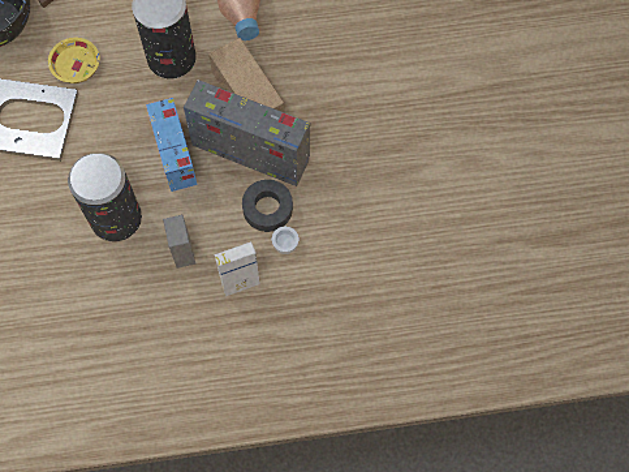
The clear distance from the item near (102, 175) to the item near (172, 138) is 4.5 cm.
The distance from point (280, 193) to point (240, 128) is 10.4 cm.
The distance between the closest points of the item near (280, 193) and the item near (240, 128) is 1.1 cm.
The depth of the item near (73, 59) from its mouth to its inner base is 0.9 cm.
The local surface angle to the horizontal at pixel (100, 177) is 0°.
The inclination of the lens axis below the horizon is 68°.
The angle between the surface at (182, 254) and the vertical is 0°.
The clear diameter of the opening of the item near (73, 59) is 6.1 cm.
